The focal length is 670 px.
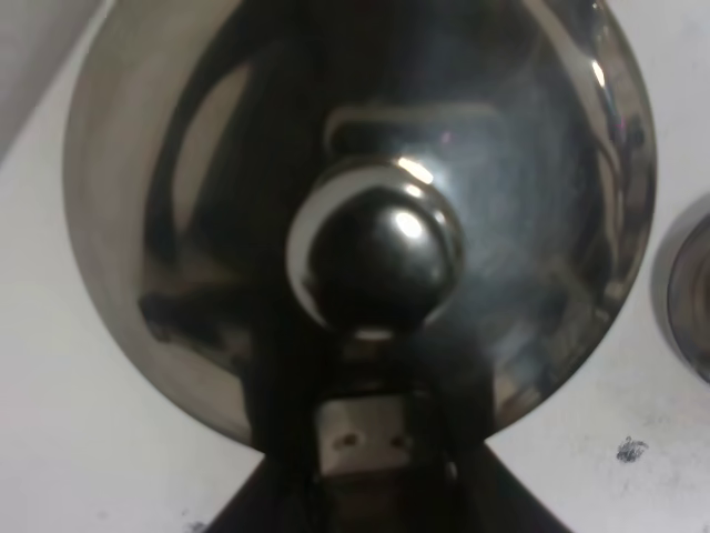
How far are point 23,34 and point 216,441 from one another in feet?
0.780

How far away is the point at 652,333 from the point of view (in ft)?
0.949

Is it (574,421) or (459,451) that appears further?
(574,421)

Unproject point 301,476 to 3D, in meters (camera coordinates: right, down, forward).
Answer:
(-0.008, 0.030, 0.096)

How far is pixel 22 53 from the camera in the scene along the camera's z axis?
361 millimetres

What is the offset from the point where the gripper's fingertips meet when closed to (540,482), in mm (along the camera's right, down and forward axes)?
(74, 62, 169)

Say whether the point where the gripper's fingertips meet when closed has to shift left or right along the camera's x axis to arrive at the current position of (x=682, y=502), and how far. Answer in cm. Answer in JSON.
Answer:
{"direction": "right", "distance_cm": 13.0}

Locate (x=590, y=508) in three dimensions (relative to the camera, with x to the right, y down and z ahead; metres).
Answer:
(0.098, 0.102, 0.289)

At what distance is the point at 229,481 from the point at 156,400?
0.175ft

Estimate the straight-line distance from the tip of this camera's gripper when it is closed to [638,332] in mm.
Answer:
203

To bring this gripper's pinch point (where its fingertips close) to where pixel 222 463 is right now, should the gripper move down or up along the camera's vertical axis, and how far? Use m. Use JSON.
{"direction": "down", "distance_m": 0.063}

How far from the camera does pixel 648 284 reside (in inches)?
11.43

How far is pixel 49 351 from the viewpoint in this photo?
0.344 m

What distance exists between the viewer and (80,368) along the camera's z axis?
1.115ft

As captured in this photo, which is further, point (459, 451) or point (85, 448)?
point (85, 448)

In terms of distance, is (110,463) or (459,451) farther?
(110,463)

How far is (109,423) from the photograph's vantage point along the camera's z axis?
0.334 m

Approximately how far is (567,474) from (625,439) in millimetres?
29

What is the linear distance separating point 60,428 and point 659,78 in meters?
0.327

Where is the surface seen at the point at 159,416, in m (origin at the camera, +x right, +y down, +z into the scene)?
(-0.098, 0.072, 0.330)

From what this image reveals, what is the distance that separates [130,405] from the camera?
333 mm

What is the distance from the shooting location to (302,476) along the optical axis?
9.6 cm

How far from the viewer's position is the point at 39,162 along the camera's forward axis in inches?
13.84

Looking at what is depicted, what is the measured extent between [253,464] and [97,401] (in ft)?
0.283

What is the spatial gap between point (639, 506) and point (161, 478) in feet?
0.711
